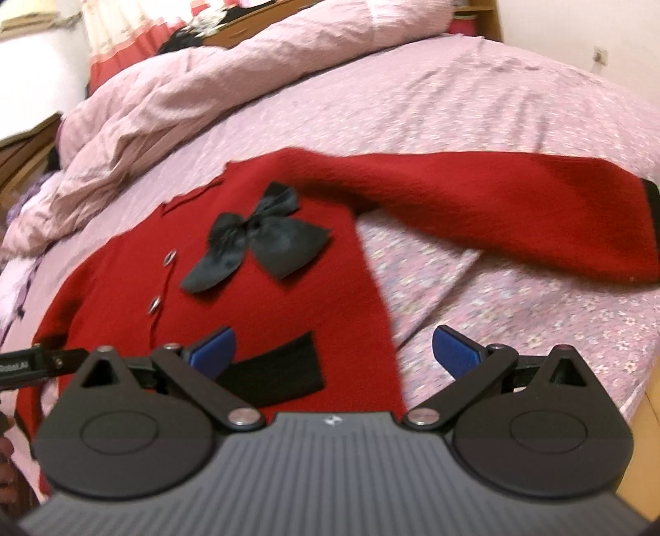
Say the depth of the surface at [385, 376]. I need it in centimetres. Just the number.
17.8
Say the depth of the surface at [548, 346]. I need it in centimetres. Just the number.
17.0
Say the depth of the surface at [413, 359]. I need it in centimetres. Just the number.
18.7
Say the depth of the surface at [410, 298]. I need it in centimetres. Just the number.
21.8
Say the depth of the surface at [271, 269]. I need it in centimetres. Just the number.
25.9
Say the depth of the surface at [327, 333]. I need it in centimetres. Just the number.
21.7
